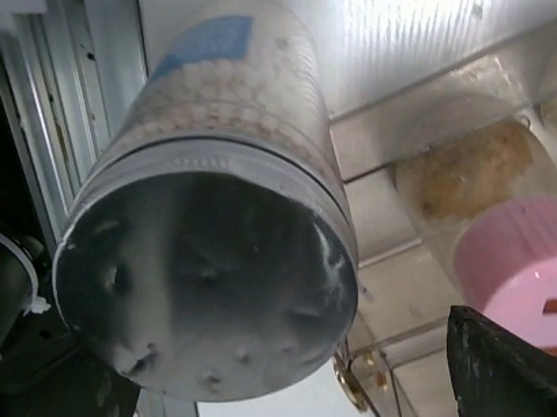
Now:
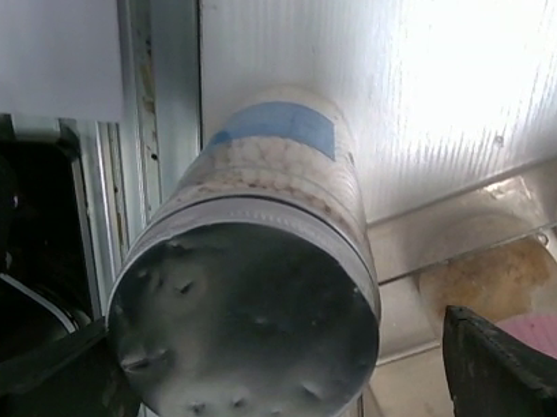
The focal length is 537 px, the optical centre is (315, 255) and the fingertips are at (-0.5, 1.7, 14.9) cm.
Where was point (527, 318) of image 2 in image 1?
[517, 202]
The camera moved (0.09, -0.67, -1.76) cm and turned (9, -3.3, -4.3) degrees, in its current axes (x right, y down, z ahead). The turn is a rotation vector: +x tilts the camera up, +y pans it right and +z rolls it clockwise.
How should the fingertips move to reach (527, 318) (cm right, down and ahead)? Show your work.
In image 1: (517, 202)
Lens distortion: small
Without the rotation = (517, 202) rotated by (-9, 3.3, 4.3) degrees = (553, 303)
Disparity in x = 553 - 527 = 26 px
Pixels from centre = 553 - 315 = 238 px
Depth = (focal length · move right - pixels from centre · move ahead) / disparity = (537 · 0.09 - 238 · (-1.76)) / 26 = (48.33 - (-418.88)) / 26 = 467.21 / 26 = 18.0 cm
Right of the camera = (x - centre x) · depth / focal length = (527 - 315) · 18.0 / 537 = 7.1 cm
Down from the camera = (y - centre y) · depth / focal length = (318 - 255) · 18.0 / 537 = 2.1 cm
From the fingertips = (right, down, depth) - fingertips = (7.1, 2.1, 18.0) - (-0.5, 1.7, 14.9) = (7.6, 0.4, 3.1) cm
Between the fingers? no
